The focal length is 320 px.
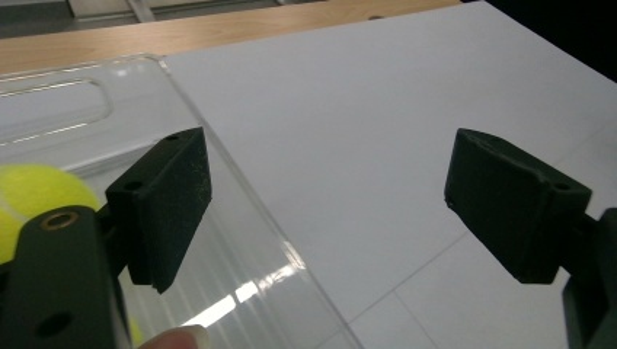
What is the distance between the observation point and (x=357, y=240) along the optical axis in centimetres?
22.9

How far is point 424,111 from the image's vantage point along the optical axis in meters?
0.34

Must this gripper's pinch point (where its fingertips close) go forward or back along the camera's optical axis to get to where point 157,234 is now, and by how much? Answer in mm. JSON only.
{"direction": "back", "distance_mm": 34}

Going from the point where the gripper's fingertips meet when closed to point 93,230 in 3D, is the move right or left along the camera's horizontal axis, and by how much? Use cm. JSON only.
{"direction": "left", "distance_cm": 4.9}

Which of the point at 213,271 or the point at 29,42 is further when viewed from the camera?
the point at 29,42

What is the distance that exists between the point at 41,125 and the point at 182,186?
23.4cm

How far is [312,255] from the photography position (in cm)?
21.5

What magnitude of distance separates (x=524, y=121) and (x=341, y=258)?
12.15 inches

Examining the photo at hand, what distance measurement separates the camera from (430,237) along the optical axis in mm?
244

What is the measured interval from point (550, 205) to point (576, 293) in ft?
0.06

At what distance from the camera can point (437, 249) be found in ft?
0.79

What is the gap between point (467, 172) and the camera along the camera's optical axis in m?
0.09

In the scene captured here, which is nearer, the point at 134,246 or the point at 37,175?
the point at 134,246

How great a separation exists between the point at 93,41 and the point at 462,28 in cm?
52.0

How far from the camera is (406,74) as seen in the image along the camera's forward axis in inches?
15.14

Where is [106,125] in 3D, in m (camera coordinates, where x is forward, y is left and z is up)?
(0.250, 0.161, 0.039)

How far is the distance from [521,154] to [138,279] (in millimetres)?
103

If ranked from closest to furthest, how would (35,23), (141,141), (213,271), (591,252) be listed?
(591,252), (213,271), (141,141), (35,23)

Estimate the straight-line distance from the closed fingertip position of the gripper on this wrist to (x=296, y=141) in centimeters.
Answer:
17.3

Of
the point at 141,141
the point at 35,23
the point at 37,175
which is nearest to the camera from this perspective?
the point at 37,175

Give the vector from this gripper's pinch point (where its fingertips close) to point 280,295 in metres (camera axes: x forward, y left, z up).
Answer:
(0.087, 0.022, -0.080)

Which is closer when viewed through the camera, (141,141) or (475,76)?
(141,141)

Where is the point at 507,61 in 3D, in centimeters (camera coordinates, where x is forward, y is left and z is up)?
(46.6, -29.6, 16.8)

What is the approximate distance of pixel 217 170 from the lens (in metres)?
0.24

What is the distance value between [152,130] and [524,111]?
420mm

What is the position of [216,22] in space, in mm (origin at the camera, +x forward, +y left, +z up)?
(418, 123, 203)

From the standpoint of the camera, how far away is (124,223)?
7.0 cm
